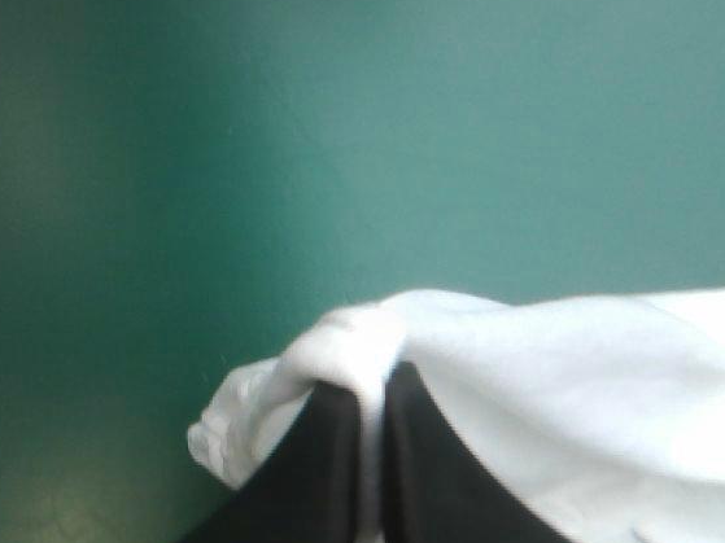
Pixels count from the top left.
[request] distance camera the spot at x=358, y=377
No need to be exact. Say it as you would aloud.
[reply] One hundred seven millimetres
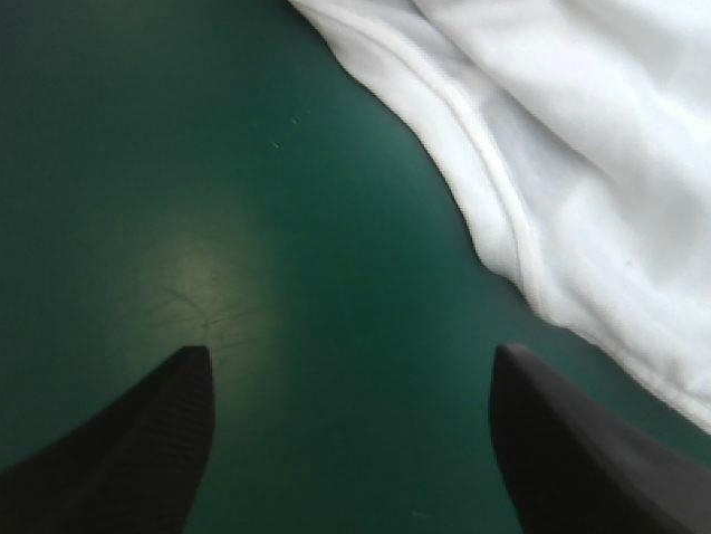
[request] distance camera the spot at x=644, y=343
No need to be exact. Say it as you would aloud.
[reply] Two hundred twenty-nine millimetres
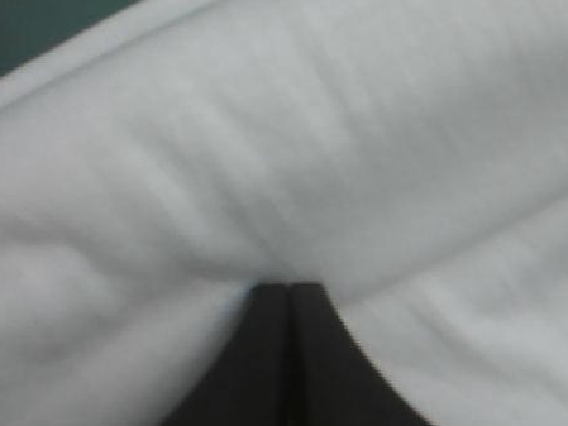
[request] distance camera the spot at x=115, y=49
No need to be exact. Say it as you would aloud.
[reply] One hundred six millimetres
